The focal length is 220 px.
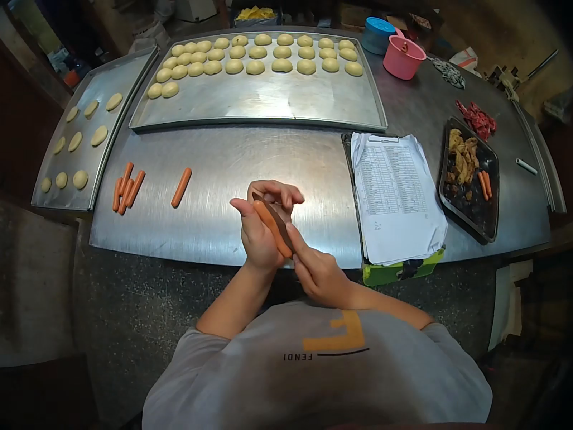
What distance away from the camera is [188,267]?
1.303 m

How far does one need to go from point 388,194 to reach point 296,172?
21.0 cm

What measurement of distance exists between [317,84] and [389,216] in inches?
16.20

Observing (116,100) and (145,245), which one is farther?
(116,100)

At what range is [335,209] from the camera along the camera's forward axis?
45.2 cm

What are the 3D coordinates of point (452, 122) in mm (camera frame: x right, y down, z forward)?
(530, -283, 501)

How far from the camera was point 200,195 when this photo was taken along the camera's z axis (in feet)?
1.481

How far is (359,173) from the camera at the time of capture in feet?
1.515

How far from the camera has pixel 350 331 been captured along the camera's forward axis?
0.234m

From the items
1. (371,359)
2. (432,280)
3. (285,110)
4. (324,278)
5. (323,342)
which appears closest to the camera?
(371,359)

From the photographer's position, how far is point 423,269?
16.30 inches

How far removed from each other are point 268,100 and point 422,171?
436 millimetres

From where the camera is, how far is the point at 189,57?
55.8cm

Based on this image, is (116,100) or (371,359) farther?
(116,100)

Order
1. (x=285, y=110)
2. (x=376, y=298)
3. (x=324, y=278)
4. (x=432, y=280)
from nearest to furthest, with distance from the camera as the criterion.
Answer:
1. (x=324, y=278)
2. (x=376, y=298)
3. (x=285, y=110)
4. (x=432, y=280)

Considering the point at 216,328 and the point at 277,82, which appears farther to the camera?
the point at 277,82

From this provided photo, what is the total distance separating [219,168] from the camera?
471 millimetres

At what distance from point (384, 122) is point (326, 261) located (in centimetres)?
41.8

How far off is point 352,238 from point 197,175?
1.202 ft

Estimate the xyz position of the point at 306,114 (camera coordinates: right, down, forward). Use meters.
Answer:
(0.054, -0.249, 0.510)

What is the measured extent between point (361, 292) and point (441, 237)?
27.7 centimetres

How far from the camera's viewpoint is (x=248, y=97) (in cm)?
52.4

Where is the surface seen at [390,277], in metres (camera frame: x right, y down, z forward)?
(0.221, 0.132, 0.417)
